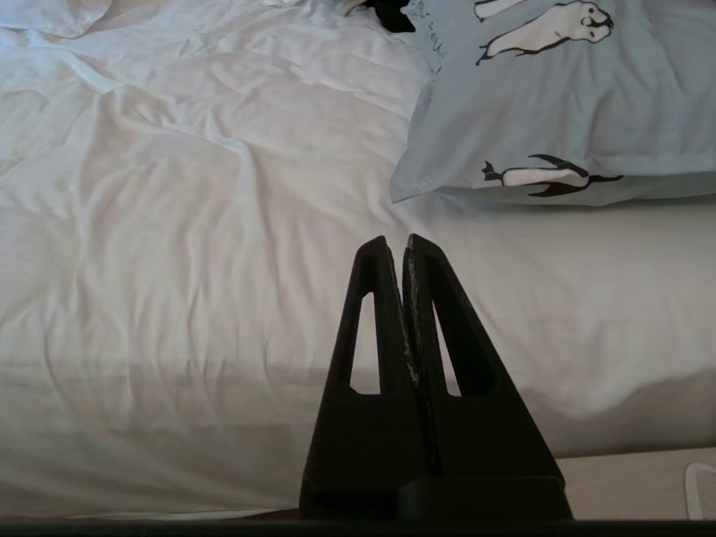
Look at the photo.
Question: Depth ordering question: the spot at (51, 100) in front of the spot at (588, 71) relative to the camera?
Answer: no

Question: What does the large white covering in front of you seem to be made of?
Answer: It seems to be made of soft, wrinkled fabric.

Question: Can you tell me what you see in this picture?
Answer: My black gripper is pointing over a bed with rumpled white bedding, with a grey-blue pillow printed with penguins at the upper right.

Question: Give me the depth of the penguin pillow at (633, 98). Tell me briefly.
Answer: Somewhere near 0.370 m.

Question: which one closer to camera, the spot at (567, 209) or the spot at (163, 431)? Tell me briefly.
Answer: The spot at (163, 431), it seems.

Question: Say whether the bed at (112, 246) is located less than 0.8 m from the camera that shot this.
Answer: yes

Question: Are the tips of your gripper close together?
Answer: Yes, nearly touching.

